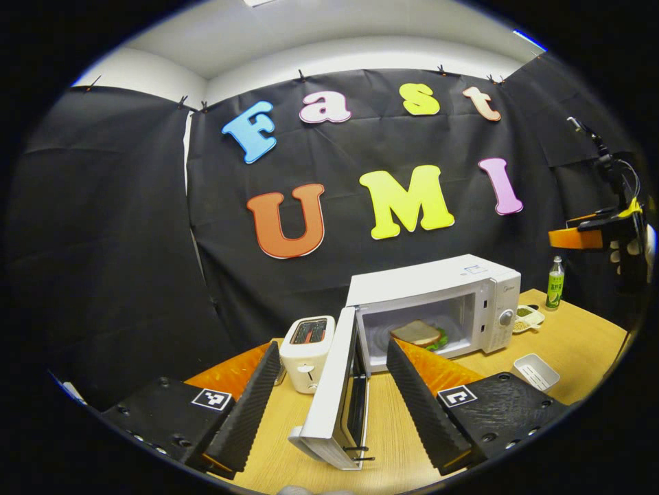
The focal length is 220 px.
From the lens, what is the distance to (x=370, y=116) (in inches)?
29.69

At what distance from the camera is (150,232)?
587mm

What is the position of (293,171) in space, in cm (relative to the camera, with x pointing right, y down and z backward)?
(-14.1, -33.3, -79.5)

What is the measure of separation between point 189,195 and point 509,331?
123.3 centimetres

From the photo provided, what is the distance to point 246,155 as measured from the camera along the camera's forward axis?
799mm

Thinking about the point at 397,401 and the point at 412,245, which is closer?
the point at 397,401

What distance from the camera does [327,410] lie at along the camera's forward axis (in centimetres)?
15.0

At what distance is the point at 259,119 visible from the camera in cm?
78.3

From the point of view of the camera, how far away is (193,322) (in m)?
0.681

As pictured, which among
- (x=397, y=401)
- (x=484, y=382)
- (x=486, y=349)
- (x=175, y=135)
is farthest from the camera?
(x=175, y=135)

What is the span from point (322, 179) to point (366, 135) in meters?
0.278

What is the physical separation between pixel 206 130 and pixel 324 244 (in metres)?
0.848

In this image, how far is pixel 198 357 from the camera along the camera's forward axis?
642 millimetres

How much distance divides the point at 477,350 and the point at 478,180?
722 mm

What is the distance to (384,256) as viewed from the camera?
2.567 ft

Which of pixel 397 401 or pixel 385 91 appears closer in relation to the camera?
pixel 397 401

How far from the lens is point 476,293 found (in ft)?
1.276

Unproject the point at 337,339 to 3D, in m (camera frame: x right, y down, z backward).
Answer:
(0.011, 0.155, -0.298)

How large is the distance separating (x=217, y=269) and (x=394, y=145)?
913 millimetres

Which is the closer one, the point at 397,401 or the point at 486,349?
the point at 397,401

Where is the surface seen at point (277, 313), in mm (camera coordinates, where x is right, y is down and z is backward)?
(-206, 295, -811)

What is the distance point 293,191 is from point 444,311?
2.303 ft

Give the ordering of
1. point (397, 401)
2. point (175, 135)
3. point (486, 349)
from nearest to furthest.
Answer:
point (397, 401)
point (486, 349)
point (175, 135)
